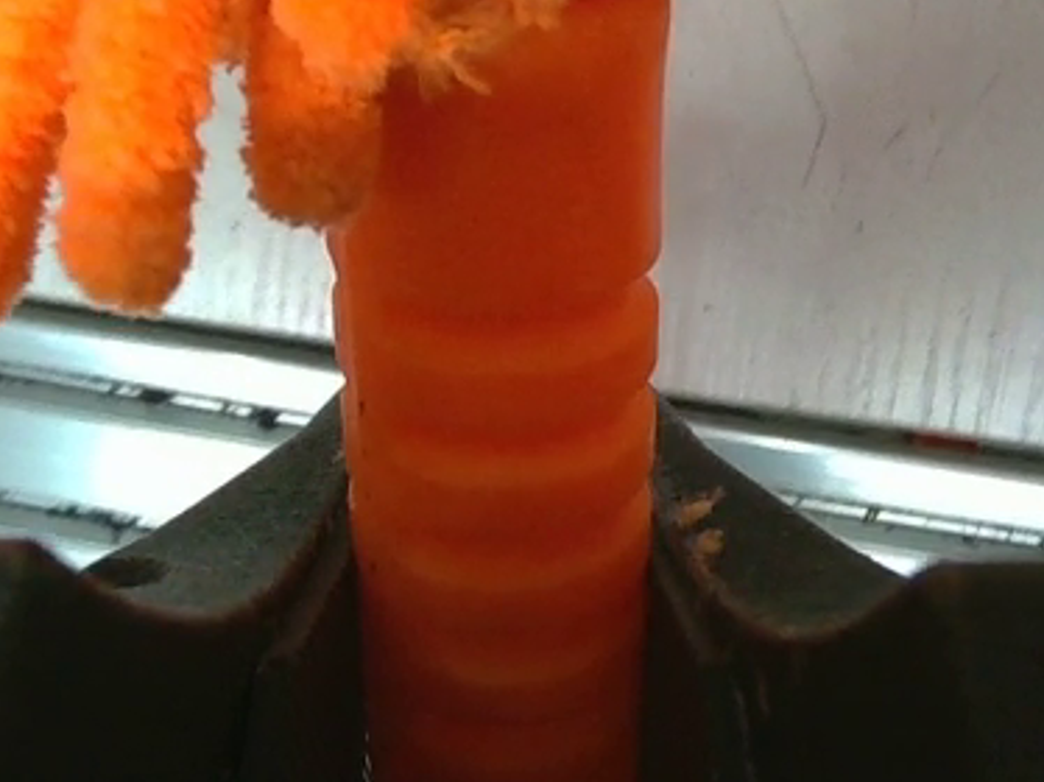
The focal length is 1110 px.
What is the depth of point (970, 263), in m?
0.200
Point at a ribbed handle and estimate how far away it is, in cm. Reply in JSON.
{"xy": [498, 294], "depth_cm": 7.6}
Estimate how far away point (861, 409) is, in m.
0.207
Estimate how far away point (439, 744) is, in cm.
8.8
